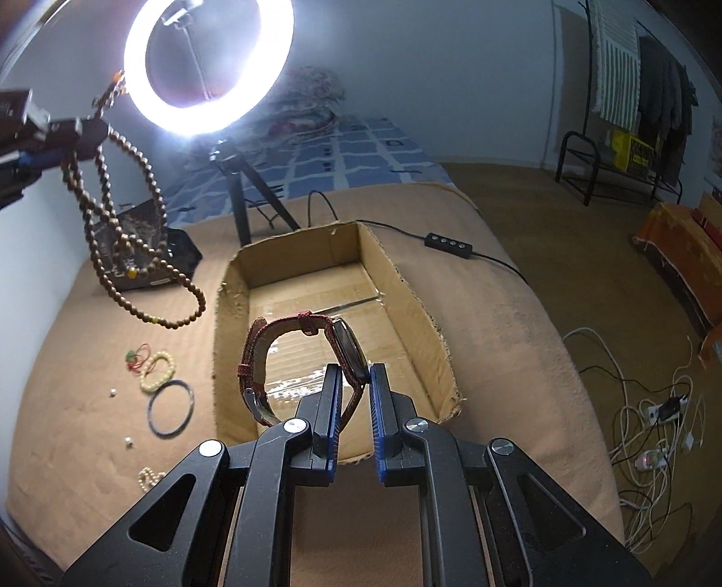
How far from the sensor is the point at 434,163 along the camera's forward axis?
66.8cm

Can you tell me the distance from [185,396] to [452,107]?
1751 millimetres

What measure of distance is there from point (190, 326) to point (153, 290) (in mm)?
157

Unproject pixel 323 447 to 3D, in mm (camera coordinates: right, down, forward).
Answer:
(-9, 42, 71)

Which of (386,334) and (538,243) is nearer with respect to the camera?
(386,334)

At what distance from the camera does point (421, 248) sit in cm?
38.5

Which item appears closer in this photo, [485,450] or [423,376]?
[485,450]

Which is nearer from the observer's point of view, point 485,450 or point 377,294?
point 485,450

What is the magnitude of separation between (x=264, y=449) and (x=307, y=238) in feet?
0.970

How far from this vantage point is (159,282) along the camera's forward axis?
15.06 inches

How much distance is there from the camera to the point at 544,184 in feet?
4.225

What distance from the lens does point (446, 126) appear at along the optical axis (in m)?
1.344

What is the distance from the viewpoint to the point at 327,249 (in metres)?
0.351

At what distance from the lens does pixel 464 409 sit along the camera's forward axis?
0.722 ft

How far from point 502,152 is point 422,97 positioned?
0.653m

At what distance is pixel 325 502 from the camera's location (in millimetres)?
177

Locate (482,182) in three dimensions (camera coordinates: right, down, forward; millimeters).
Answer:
(686, -641, 1301)
